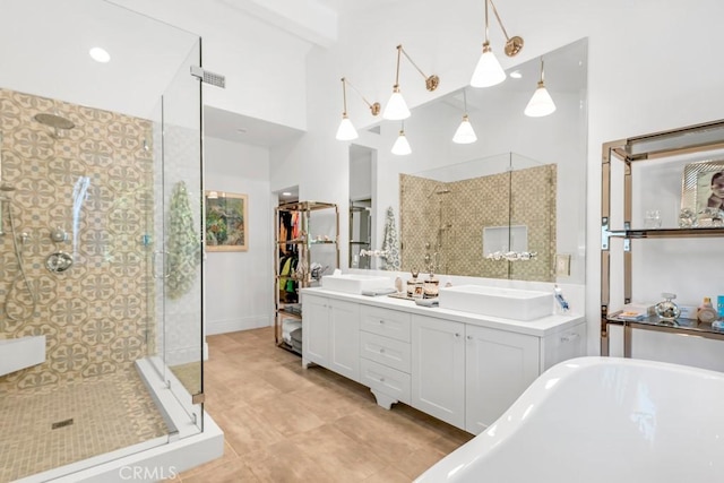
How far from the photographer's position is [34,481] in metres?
1.61

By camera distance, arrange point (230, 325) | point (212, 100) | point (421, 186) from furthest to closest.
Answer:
point (230, 325), point (212, 100), point (421, 186)

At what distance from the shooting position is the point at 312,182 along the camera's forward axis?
436 centimetres

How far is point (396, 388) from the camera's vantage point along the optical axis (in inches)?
99.7

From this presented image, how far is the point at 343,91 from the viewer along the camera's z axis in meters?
3.90

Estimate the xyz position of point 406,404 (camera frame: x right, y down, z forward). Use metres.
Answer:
(0.33, 1.20, 2.55)

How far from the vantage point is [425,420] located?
2443 mm

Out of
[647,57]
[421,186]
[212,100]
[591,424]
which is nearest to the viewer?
[591,424]

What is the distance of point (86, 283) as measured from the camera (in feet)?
9.94

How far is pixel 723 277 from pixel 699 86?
3.07 feet

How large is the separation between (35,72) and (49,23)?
43 cm

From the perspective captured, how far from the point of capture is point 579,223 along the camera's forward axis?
2.12m

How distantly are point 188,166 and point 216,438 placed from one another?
6.43 feet

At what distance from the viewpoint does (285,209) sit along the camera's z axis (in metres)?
4.22

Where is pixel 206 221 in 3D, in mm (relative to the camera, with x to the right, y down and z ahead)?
(-2095, -274, 4648)

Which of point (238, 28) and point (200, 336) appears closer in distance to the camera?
point (200, 336)

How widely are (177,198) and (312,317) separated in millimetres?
1620

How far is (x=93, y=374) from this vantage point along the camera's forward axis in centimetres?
300

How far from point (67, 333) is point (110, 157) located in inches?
62.0

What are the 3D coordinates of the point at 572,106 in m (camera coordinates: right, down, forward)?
(1.31, -0.84, 2.15)

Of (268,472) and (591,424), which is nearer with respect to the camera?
(591,424)

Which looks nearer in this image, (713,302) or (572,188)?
(713,302)

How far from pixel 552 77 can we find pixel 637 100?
0.52 metres
